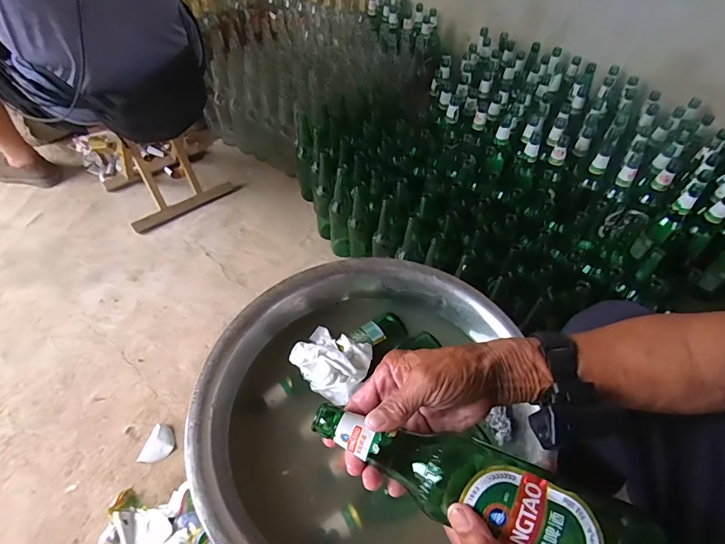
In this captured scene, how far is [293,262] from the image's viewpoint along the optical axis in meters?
1.09

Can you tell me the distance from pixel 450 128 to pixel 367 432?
107.3 centimetres

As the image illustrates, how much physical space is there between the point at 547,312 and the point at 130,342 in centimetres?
90.4

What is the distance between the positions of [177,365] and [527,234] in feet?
2.75

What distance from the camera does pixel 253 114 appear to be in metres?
1.32

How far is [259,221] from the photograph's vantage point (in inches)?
47.40

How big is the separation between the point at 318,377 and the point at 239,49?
1.28 m

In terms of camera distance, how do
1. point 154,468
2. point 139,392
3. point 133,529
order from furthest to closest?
point 139,392
point 154,468
point 133,529

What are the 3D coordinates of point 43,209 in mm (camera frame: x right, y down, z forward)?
(-957, -185, 1268)

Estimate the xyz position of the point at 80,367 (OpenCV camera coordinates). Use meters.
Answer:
(-0.611, 0.210, 0.893)

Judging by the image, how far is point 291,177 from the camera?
4.410ft

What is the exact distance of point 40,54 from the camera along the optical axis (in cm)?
80.8

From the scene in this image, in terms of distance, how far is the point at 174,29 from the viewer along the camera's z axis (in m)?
0.95

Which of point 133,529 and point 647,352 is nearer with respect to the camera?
point 647,352

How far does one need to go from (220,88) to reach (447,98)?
726 mm

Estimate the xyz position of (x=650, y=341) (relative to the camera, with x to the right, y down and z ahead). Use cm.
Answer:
(24.3, 5.9, 33.0)

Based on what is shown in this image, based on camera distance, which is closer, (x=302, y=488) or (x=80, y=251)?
(x=302, y=488)

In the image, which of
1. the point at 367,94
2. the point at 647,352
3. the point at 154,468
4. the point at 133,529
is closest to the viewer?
the point at 647,352

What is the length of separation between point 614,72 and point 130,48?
51.83 inches

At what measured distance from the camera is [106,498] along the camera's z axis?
722 millimetres

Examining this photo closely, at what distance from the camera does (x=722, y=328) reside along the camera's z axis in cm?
31.7

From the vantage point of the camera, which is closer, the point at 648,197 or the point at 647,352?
the point at 647,352

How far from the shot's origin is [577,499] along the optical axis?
10.63 inches
